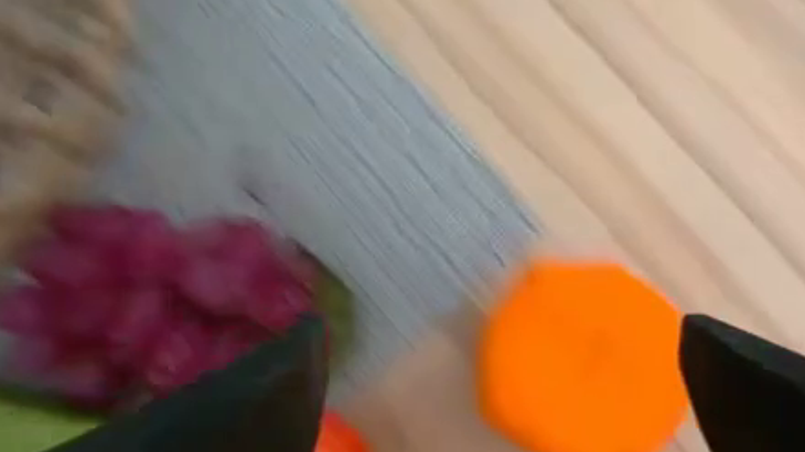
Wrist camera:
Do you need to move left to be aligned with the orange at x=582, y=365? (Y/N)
N

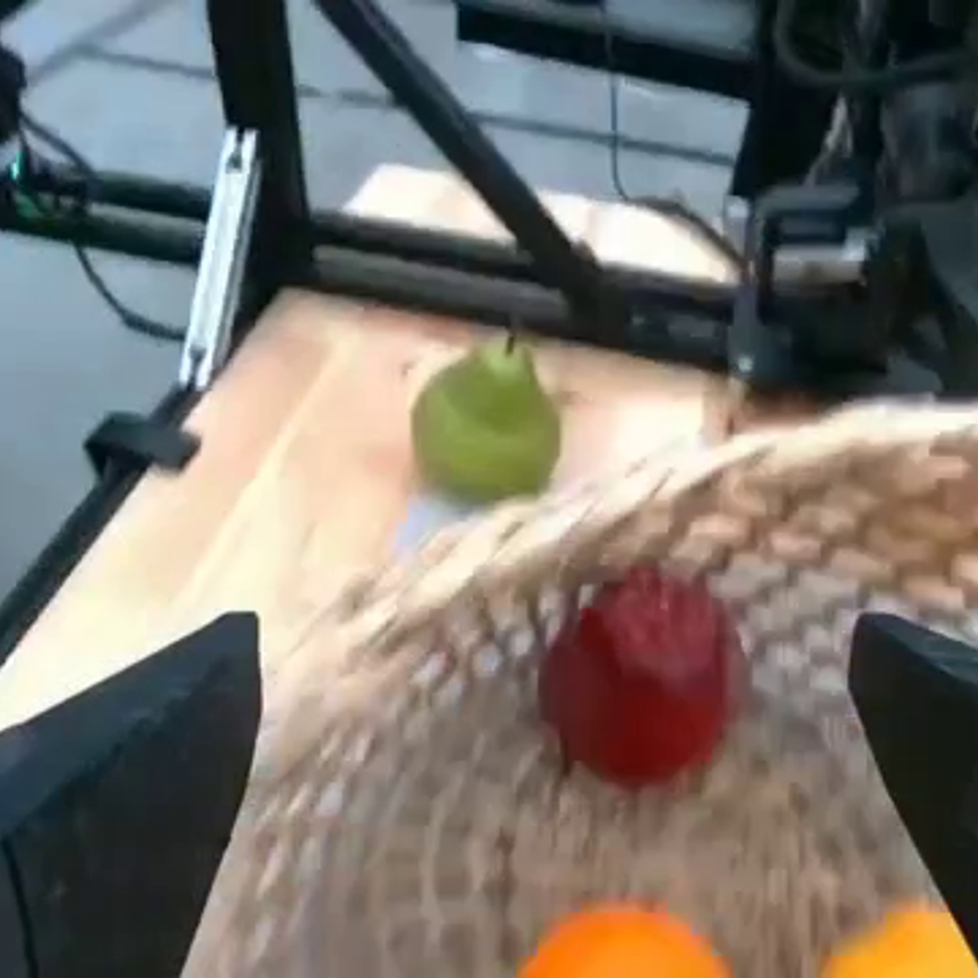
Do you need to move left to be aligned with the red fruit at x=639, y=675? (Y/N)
N

